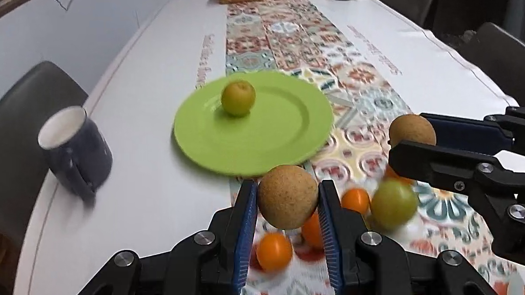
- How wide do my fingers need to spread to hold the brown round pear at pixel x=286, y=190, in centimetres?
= 2.5
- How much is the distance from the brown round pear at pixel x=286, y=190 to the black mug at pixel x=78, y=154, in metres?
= 0.274
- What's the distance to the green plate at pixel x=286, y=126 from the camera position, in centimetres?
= 37.0
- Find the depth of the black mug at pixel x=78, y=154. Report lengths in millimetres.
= 242
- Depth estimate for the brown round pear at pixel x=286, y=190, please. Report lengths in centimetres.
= 10.9
